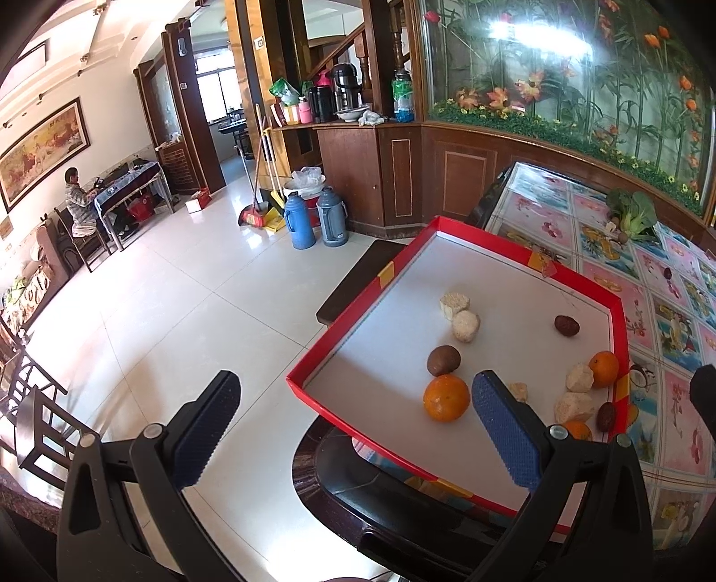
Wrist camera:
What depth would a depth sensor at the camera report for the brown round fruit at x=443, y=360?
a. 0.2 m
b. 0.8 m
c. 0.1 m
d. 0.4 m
a
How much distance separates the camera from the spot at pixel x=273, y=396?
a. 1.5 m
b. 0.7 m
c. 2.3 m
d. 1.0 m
d
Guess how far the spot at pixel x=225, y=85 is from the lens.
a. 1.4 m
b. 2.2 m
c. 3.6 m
c
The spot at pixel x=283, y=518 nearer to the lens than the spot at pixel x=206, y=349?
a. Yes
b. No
a
